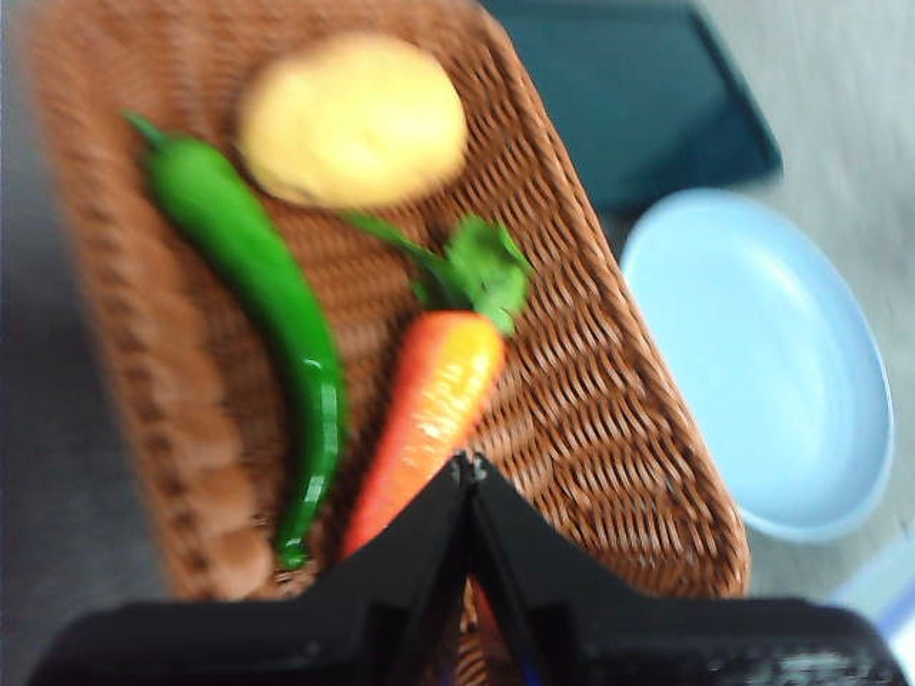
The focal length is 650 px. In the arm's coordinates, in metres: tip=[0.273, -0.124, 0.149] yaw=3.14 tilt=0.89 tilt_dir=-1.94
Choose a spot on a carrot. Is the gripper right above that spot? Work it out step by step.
Carrot: at (429, 408)
Going straight down, the gripper lands at: (323, 562)
Gap right in the image: about 0.025 m
Gap up in the image: about 0.050 m
Image right, in the arm's axes = (cos(yaw), sin(yaw)) = (cos(3.14), sin(3.14)) = (-1.000, 0.002)
Image up, in the arm's axes = (-sin(yaw), cos(yaw)) = (-0.002, -1.000)
Move = gap right * image right + gap up * image up = 0.025 * (-1.000, 0.002) + 0.050 * (-0.002, -1.000) = (-0.025, -0.050) m
New position = tip + move = (0.273, -0.124) + (-0.025, -0.050) = (0.248, -0.174) m
Length of the move = sqrt((-0.025)^2 + (-0.050)^2) = 0.056 m
Lined up (within 0.02 m)? 0.056 >= 0.02, so no
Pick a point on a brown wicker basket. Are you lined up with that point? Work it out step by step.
Brown wicker basket: at (601, 413)
Going straight down, the gripper lands at: (323, 562)
Gap right in the image: about 0.107 m
Gap up in the image: about 0.062 m
Image right, in the arm's axes = (cos(yaw), sin(yaw)) = (cos(3.14), sin(3.14)) = (-1.000, 0.002)
Image up, in the arm's axes = (-sin(yaw), cos(yaw)) = (-0.002, -1.000)
Move = gap right * image right + gap up * image up = 0.107 * (-1.000, 0.002) + 0.062 * (-0.002, -1.000) = (-0.107, -0.062) m
New position = tip + move = (0.273, -0.124) + (-0.107, -0.062) = (0.166, -0.186) m
Length of the move = sqrt((-0.107)^2 + (-0.062)^2) = 0.124 m
Lined up (within 0.02 m)? 0.124 >= 0.02, so no
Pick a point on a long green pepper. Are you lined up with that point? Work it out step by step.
Long green pepper: at (258, 287)
Going straight down, the gripper lands at: (323, 562)
Gap right in the image: about -0.041 m
Gap up in the image: about 0.088 m
Image right, in the arm's axes = (cos(yaw), sin(yaw)) = (cos(3.14), sin(3.14)) = (-1.000, 0.002)
Image up, in the arm's axes = (-sin(yaw), cos(yaw)) = (-0.002, -1.000)
Move = gap right * image right + gap up * image up = -0.041 * (-1.000, 0.002) + 0.088 * (-0.002, -1.000) = (0.041, -0.088) m
New position = tip + move = (0.273, -0.124) + (0.041, -0.088) = (0.314, -0.212) m
Length of the move = sqrt(0.041^2 + (-0.088)^2) = 0.097 m
Lined up (within 0.02 m)? 0.097 >= 0.02, so no
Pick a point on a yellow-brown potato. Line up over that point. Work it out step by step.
Yellow-brown potato: at (353, 122)
Going straight down, the gripper lands at: (323, 562)
Gap right in the image: about -0.018 m (as if seen from straight overhead; perspective puts the point's pixel right of the landing spot)
Gap up in the image: about 0.146 m
Image right, in the arm's axes = (cos(yaw), sin(yaw)) = (cos(3.14), sin(3.14)) = (-1.000, 0.002)
Image up, in the arm's axes = (-sin(yaw), cos(yaw)) = (-0.002, -1.000)
Move = gap right * image right + gap up * image up = -0.018 * (-1.000, 0.002) + 0.146 * (-0.002, -1.000) = (0.018, -0.146) m
New position = tip + move = (0.273, -0.124) + (0.018, -0.146) = (0.291, -0.270) m
Length of the move = sqrt(0.018^2 + (-0.146)^2) = 0.147 m
Already lined up (within 0.02 m)? 0.147 >= 0.02, so no
